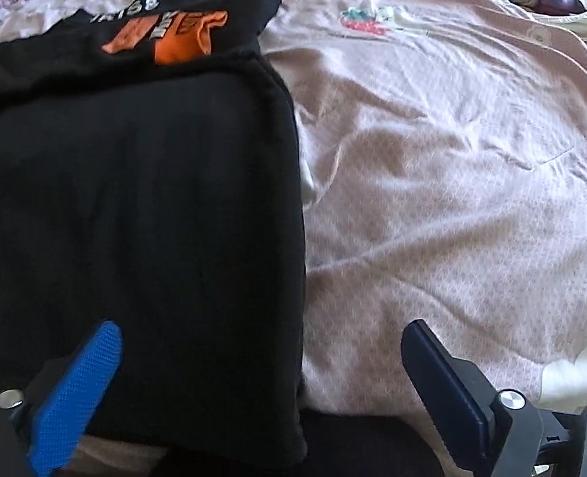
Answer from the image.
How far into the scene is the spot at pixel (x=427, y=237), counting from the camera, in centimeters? 16.7 centimeters
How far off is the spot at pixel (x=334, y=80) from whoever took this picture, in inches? 9.1 inches
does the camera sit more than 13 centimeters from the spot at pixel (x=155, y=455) Yes
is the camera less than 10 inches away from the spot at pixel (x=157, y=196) Yes
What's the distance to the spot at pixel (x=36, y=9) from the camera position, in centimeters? 43.4 centimeters
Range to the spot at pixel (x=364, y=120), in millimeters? 218 millimeters
